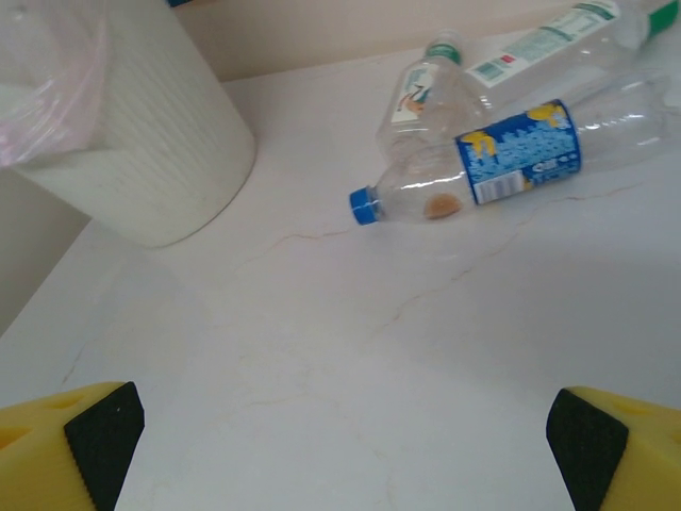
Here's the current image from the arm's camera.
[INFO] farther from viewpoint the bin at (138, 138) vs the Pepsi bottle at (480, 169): The bin.
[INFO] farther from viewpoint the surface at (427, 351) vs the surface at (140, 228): The surface at (140, 228).
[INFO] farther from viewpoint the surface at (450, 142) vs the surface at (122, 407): The surface at (450, 142).
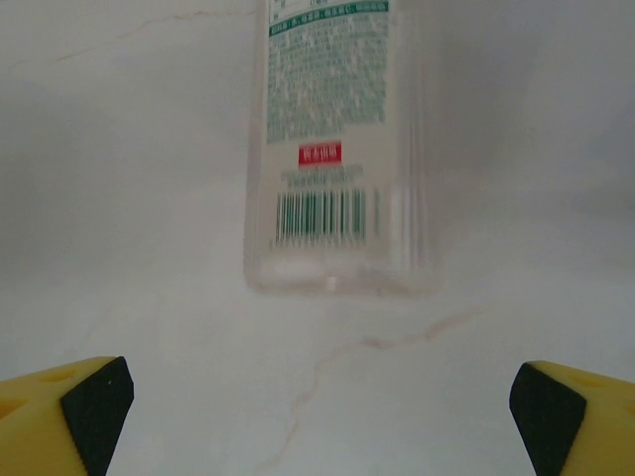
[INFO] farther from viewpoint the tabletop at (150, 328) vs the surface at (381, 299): The tabletop at (150, 328).
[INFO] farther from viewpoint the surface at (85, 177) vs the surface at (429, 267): The surface at (85, 177).
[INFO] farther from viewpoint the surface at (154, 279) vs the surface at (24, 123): The surface at (24, 123).
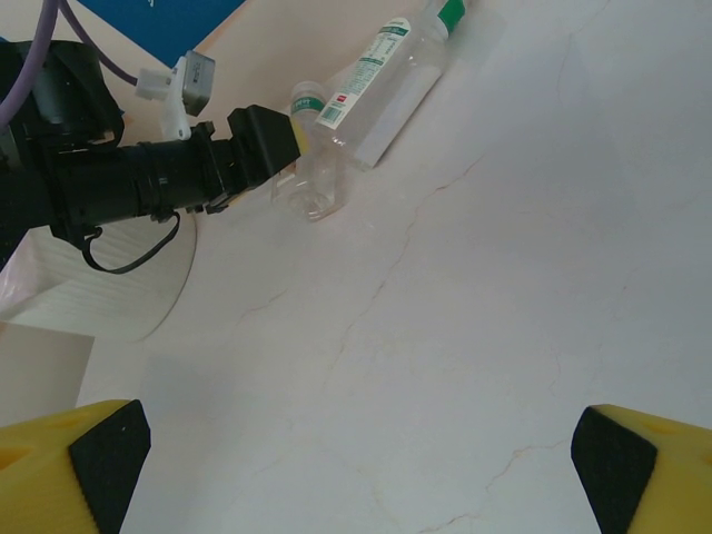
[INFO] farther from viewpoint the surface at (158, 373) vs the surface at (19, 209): The surface at (158, 373).
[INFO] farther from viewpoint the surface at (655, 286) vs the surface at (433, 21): The surface at (433, 21).
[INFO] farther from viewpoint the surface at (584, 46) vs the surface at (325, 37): The surface at (325, 37).
